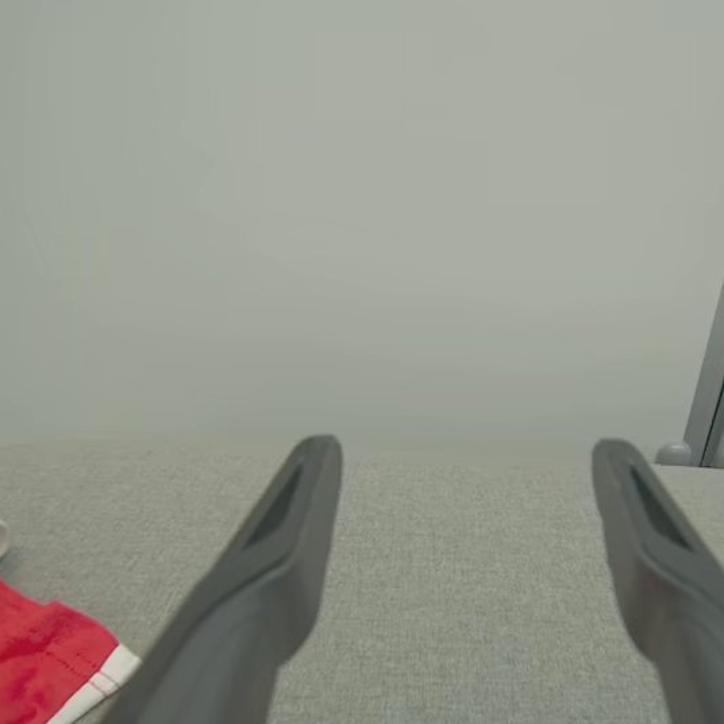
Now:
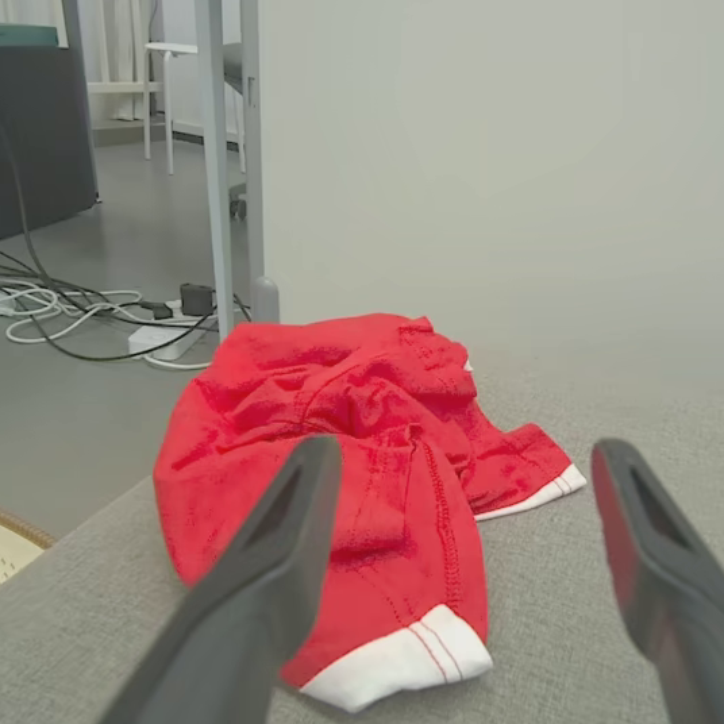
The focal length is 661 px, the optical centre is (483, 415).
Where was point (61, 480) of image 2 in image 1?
out of view
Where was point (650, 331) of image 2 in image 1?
[325, 372]
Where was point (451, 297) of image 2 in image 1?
[87, 369]
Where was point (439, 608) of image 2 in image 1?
out of view
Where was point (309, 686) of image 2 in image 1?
out of view
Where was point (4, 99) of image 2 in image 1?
out of view
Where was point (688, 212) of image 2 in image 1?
[332, 242]
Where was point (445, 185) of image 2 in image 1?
[42, 239]
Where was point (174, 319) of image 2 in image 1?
out of view
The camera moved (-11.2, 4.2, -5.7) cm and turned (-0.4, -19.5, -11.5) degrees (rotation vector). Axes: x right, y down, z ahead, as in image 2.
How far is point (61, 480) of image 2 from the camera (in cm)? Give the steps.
In image 1: out of view, so can't triangulate
Estimated depth ≈ 94.8 cm
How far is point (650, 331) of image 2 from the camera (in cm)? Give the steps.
In image 1: (325, 372)
Lens distortion: small
Corrected for the turn = (325, 372) rotated by (0.4, 19.5, 11.5) degrees = (564, 361)
Disparity in x = 564 − 650 = -86 px
Pixels from centre = 564 − 483 = 81 px
Depth = (focal length × move right − pixels from centre × move ahead) / disparity = (661 × (-11.2) − 81 × (-5.7)) / (-86) = (-7403.2 − (-461.7)) / (-86) = -6941.5 / (-86) = 80.7 cm
